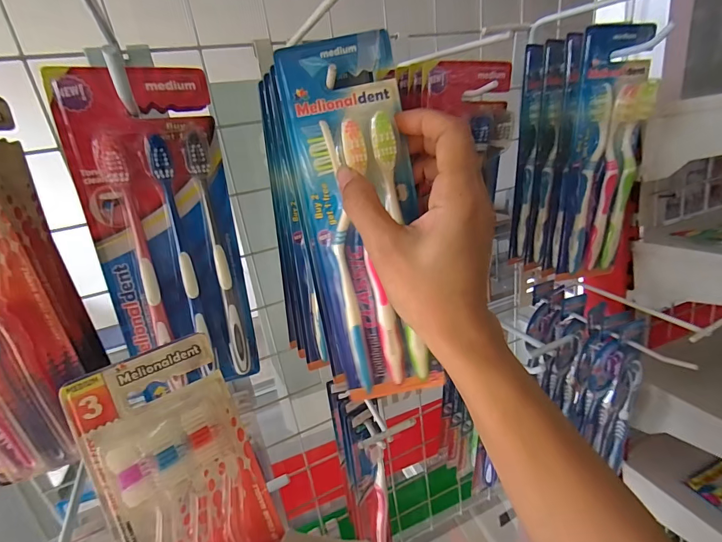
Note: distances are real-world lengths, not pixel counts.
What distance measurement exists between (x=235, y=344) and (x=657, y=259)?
0.48m

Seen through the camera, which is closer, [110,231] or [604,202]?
[110,231]

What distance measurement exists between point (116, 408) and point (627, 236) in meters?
0.57

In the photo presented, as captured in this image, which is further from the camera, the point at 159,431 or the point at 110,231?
the point at 110,231

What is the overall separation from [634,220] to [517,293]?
0.17 m

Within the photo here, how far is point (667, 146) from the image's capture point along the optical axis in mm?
488

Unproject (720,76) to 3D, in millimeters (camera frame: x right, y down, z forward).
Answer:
(900, -487, 935)

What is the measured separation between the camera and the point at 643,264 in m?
0.47

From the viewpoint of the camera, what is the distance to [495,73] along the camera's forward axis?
0.957 ft

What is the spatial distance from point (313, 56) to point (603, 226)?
33.7 centimetres

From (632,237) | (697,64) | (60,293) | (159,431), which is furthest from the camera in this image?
(697,64)

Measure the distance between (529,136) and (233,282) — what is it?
1.158ft

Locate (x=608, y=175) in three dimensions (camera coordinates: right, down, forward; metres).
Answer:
(0.244, -0.094, 0.368)

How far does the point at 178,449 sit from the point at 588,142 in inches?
16.55

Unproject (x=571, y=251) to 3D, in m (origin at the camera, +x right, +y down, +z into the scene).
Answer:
(0.226, -0.021, 0.401)

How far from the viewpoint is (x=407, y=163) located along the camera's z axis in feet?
0.79

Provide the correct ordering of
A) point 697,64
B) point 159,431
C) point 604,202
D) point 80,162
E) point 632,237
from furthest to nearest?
point 697,64 → point 632,237 → point 604,202 → point 80,162 → point 159,431

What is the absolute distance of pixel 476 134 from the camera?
0.29 meters

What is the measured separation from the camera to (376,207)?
0.664 feet

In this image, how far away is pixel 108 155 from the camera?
0.21 metres

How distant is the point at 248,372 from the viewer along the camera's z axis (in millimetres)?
303

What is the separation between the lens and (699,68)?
3.225 ft

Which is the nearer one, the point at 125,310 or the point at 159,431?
the point at 159,431
